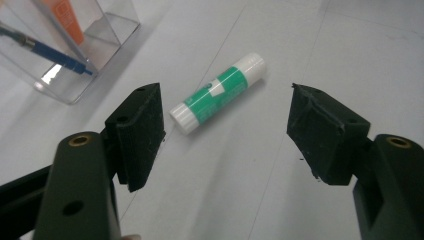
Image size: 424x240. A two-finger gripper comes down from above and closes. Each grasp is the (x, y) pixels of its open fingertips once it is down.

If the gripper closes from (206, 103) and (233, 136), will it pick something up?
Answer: No

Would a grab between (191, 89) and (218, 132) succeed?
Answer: Yes

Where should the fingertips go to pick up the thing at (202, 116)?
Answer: [[196, 79], [247, 118]]

